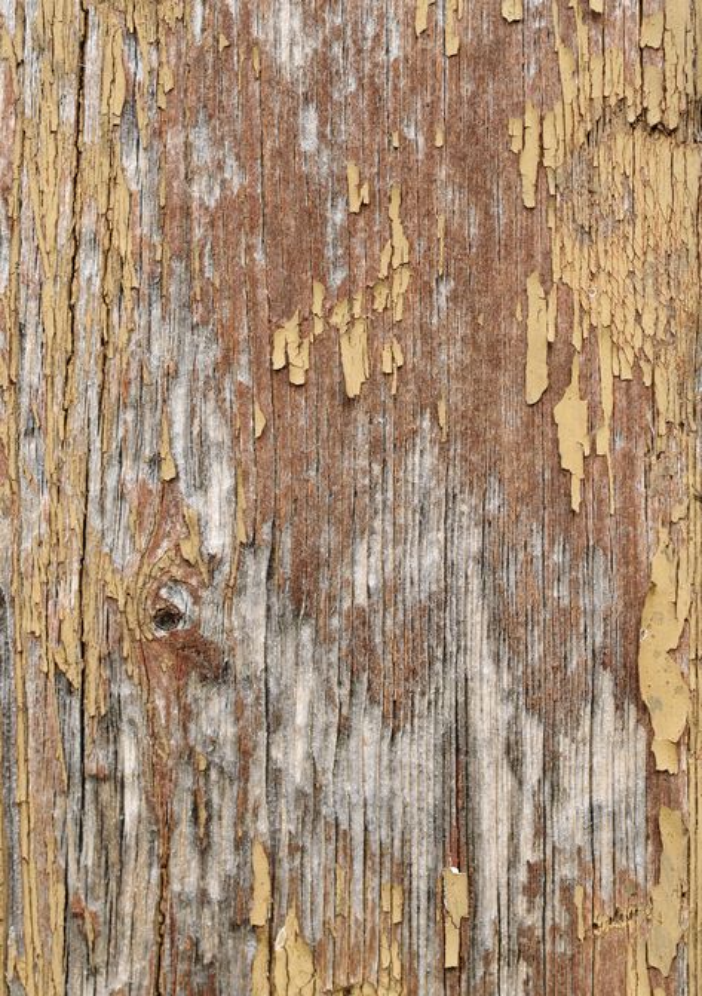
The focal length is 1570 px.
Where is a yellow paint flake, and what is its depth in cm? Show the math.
Location: (659, 658)
Endpoints: (662, 530), (668, 771)
Size in the image = √((668 - 662)² + (771 - 530)²) = 241 px
True size ≈ 4.5 cm
Distance from the camera = focal length × true size / size in the image = 1570 × 4.5 / 241 = 29.3 cm
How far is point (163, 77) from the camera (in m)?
0.289
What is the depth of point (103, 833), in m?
0.288
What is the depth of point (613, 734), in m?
0.293
